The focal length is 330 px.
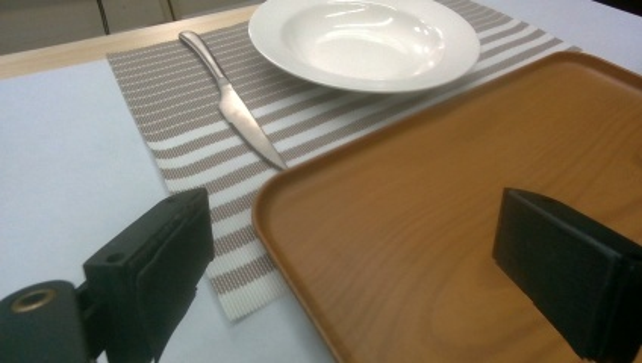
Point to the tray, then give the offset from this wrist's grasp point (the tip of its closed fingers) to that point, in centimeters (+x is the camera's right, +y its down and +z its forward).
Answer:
(470, 197), offset (8.8, 0.3, 10.2)

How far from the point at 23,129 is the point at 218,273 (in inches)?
7.98

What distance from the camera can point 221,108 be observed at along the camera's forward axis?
0.265 meters

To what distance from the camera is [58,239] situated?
7.27 inches

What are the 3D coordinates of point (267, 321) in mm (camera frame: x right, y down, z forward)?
(-27, 70, 163)

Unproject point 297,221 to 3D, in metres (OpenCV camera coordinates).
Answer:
(-0.014, 0.024, 0.197)

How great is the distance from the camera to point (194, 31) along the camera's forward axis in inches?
14.57

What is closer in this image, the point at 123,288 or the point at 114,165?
the point at 123,288

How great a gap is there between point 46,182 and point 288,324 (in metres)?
0.184

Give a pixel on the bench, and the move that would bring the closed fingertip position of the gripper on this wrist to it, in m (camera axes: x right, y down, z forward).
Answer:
[53, 165], offset (-0.192, -0.018, 0.108)

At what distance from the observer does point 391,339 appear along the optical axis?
157 mm

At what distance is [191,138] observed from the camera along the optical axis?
245mm

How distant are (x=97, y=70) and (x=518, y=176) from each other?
14.34 inches

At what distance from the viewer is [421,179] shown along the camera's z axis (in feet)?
0.735

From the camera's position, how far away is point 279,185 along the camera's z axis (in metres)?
0.207

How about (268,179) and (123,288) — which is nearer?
(123,288)

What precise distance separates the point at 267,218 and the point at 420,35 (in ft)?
0.830

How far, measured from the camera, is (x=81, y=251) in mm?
181

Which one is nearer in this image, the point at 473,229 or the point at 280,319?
the point at 280,319
